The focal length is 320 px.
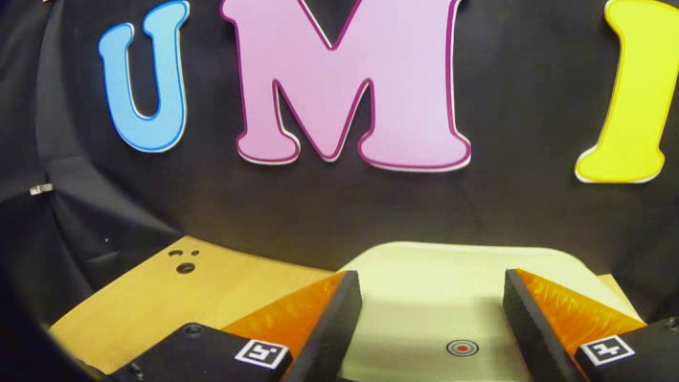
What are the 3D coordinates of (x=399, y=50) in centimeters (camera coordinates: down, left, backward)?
(-18.4, -6.3, -31.8)

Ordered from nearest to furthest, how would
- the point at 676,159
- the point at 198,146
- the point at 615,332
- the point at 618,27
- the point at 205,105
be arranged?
the point at 615,332 < the point at 618,27 < the point at 676,159 < the point at 205,105 < the point at 198,146

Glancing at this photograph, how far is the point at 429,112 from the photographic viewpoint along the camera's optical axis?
1.144ft

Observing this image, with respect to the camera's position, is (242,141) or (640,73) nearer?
(640,73)

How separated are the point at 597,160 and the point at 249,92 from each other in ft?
1.65

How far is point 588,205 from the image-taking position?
0.34m

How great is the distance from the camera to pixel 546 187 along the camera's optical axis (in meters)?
0.35

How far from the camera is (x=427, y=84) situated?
33.0cm

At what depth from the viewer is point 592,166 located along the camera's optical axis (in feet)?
1.01

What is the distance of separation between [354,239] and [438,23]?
39.8 cm

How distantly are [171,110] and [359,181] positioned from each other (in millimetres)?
369

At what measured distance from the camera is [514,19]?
0.832 feet

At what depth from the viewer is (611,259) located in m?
0.38

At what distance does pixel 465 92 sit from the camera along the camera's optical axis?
12.71 inches

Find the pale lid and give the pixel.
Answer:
(438, 308)

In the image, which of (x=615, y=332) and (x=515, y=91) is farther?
(x=515, y=91)

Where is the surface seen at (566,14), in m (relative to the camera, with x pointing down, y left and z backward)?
(-0.225, -0.246, -0.224)

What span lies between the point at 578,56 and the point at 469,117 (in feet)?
0.54
